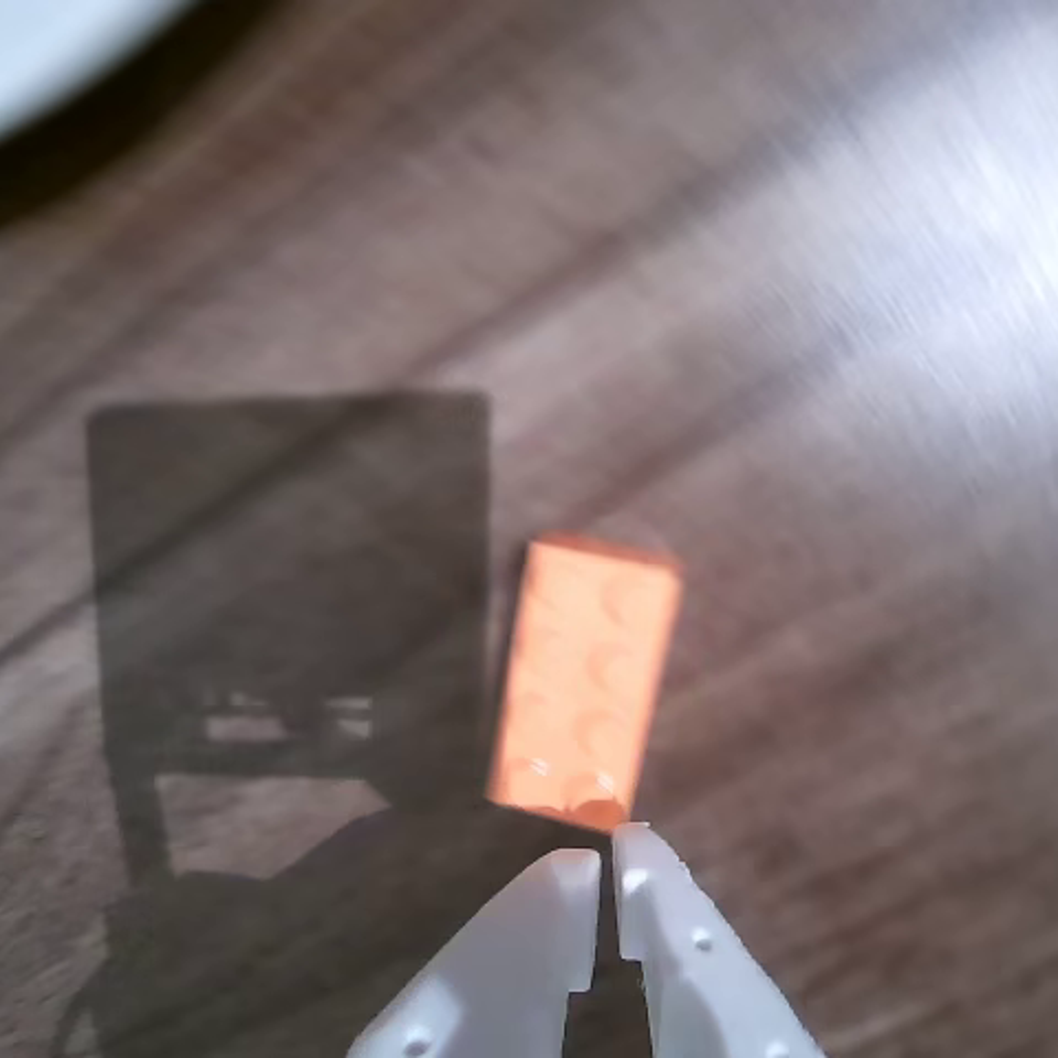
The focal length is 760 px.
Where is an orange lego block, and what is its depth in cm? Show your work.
Location: (600, 605)
Edges: (550, 816), (610, 547)
Apparent size = sqrt((610 - 550)^2 + (816 - 547)^2) = 276 px
True size: about 3.2 cm
Depth = focal length * true size / apparent size = 760 * 3.2 / 276 = 8.8 cm
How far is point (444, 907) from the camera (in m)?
0.10
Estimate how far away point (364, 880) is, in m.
0.10
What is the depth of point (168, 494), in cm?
10.2
